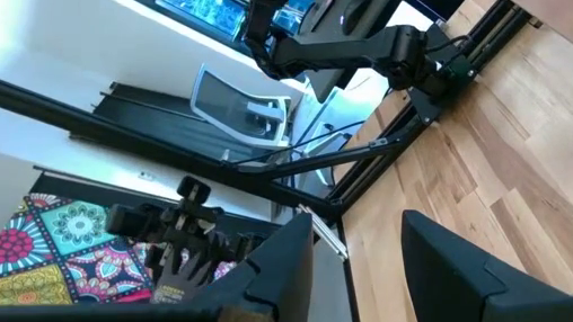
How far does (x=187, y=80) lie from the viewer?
375.8cm

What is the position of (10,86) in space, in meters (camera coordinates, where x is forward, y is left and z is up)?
(0.622, 0.434, 0.118)

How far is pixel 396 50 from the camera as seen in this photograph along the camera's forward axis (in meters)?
0.56

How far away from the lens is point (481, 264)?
68mm

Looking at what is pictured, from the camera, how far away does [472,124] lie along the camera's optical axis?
22.39 inches

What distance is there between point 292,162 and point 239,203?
8.264 feet

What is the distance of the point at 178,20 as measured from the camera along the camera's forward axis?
360.3 cm

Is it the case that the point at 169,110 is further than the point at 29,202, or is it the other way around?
the point at 169,110

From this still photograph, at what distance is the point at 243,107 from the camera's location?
261.9 cm

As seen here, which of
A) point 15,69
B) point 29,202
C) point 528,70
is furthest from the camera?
point 15,69

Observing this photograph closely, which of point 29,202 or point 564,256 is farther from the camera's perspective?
point 29,202

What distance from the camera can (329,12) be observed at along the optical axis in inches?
46.68

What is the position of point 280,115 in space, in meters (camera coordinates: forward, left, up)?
(2.626, 0.037, 0.323)

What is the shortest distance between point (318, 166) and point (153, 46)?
10.902 ft

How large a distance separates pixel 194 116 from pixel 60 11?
1417 mm

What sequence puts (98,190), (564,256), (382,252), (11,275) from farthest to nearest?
(98,190), (11,275), (382,252), (564,256)

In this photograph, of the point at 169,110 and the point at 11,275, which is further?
the point at 169,110

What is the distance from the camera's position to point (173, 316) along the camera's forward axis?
1.40 inches

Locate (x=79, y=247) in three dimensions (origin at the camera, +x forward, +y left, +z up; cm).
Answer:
(211.2, 112.7, -47.4)

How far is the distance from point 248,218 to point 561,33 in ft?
9.03

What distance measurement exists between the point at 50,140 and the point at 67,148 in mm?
127

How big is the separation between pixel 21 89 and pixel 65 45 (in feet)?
11.28

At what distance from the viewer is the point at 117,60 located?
363.2 centimetres
